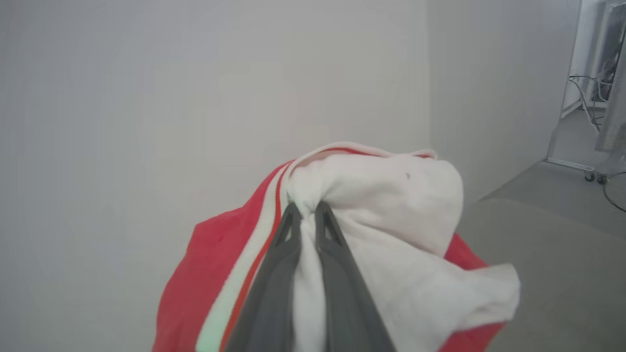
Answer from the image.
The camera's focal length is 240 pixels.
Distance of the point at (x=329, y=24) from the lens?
Maybe 38.2 centimetres.
